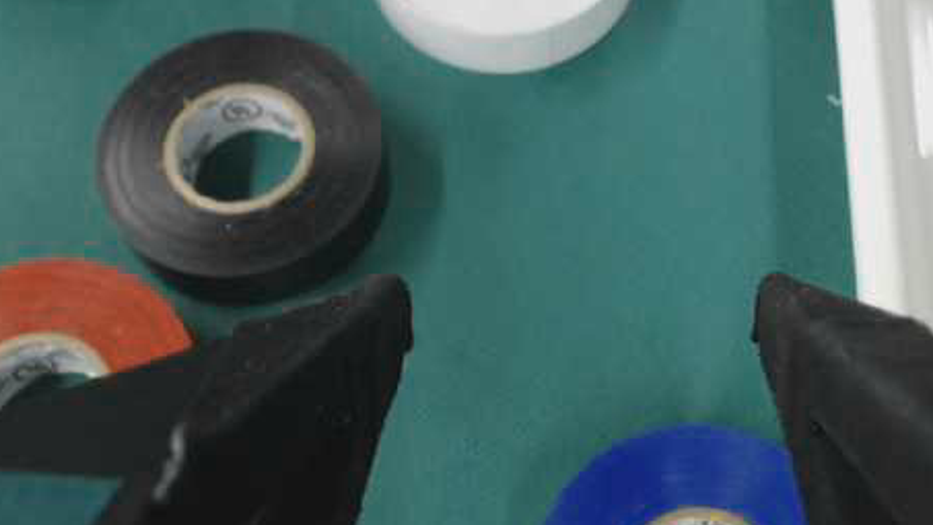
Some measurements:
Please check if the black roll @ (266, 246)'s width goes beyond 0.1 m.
no
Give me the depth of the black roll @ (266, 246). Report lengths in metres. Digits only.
0.32
